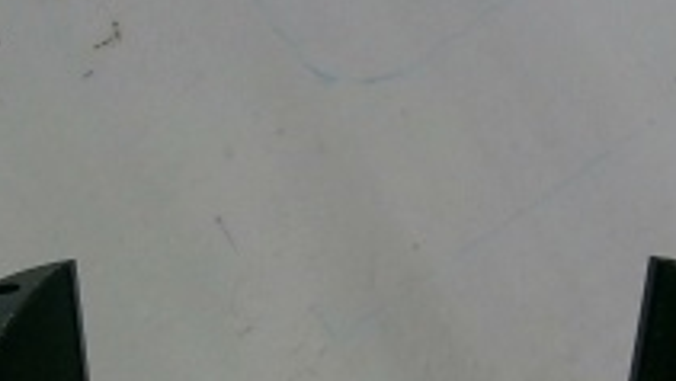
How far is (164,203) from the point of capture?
10.87 inches

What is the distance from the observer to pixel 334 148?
0.279 m

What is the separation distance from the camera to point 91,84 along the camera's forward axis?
288mm

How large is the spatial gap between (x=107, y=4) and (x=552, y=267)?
21.0 cm

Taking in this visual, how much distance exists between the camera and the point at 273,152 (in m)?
0.279

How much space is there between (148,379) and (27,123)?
0.390 feet

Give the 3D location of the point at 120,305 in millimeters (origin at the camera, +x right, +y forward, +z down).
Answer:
(-87, 268, 46)

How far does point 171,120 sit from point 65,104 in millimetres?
46

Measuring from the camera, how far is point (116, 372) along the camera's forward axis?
262 millimetres

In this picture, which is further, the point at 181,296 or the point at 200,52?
the point at 200,52

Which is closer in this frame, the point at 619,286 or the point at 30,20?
the point at 619,286

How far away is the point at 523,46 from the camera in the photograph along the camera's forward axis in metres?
0.285

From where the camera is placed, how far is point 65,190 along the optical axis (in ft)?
0.914

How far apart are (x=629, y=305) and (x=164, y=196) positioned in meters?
0.182

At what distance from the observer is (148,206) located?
0.276 m

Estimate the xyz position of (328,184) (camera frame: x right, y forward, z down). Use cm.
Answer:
(-0.4, 27.6, -0.2)

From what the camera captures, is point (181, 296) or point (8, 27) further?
point (8, 27)

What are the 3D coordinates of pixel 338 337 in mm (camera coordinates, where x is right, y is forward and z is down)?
(0, 263, 56)

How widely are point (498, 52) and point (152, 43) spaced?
140 millimetres

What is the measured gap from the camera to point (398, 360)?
26.0 centimetres

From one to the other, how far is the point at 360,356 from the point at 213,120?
4.38 inches
